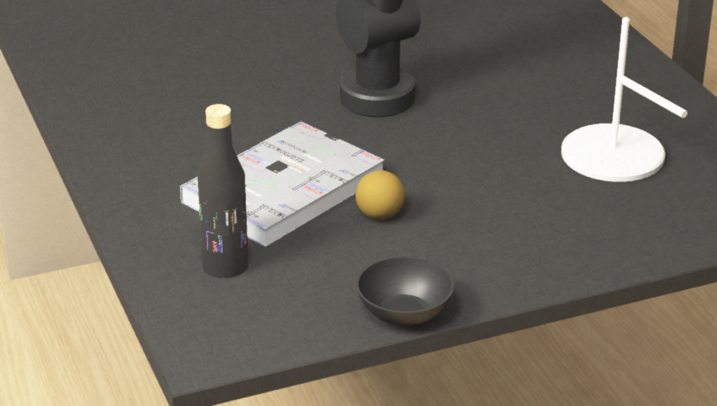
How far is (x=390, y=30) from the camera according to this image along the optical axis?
245.6 centimetres

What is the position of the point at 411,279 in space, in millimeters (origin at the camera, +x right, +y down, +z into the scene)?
(67, 97, 2132)

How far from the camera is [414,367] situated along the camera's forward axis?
298.4 centimetres

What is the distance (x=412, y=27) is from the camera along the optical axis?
2481 mm

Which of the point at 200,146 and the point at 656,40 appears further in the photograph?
the point at 656,40

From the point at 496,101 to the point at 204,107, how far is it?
445 mm

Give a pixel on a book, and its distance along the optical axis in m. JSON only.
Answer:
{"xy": [294, 179], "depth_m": 2.316}

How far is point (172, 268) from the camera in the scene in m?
2.184

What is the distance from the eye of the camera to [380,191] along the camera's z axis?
224.1 cm

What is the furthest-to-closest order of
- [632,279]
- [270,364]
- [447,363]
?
[447,363], [632,279], [270,364]

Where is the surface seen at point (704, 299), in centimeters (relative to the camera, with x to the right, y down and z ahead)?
(65.1, 18.2, 316.0)

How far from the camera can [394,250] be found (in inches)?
87.40

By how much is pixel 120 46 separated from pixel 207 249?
26.39 inches

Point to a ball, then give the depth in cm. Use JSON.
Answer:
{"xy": [380, 194], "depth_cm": 224.0}

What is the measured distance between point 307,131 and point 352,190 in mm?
144

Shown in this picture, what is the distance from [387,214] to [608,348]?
91.3cm

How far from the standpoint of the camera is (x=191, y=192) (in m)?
2.295

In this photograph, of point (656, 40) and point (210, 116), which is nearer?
point (210, 116)

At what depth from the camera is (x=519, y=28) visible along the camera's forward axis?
109.17 inches
